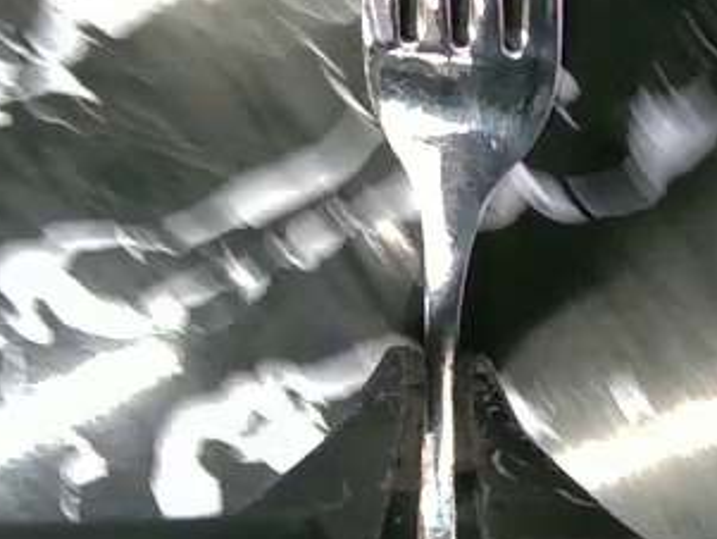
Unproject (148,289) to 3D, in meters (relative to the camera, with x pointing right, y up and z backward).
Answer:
(-0.035, -0.003, -0.160)

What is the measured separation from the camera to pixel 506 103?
11.5cm

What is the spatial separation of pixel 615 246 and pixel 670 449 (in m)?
0.04

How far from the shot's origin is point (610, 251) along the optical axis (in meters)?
0.14

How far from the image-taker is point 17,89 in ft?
0.48

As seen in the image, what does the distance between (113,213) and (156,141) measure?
16mm

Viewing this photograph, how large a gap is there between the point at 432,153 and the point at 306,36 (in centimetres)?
2.8

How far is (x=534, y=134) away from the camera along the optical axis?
0.12 meters

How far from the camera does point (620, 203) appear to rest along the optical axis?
131mm

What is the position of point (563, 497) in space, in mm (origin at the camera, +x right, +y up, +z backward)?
(20, -22, -88)

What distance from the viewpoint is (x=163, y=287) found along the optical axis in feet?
0.52

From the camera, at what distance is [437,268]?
127 millimetres

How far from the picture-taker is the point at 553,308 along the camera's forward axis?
0.14 metres

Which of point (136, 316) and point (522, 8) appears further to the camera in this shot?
point (136, 316)

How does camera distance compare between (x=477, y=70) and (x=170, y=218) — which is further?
(x=170, y=218)

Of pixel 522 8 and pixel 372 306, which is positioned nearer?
pixel 522 8

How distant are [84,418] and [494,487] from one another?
10.9 cm

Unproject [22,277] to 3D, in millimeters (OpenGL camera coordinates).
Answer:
(-57, -1, -165)

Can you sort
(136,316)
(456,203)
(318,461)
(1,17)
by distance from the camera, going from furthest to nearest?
(136,316) > (1,17) > (456,203) > (318,461)

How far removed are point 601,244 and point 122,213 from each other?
0.250 feet

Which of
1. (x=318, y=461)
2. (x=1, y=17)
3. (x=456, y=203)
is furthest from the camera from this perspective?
(x=1, y=17)

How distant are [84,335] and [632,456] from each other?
0.10m

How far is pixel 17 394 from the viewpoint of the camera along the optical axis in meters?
0.18
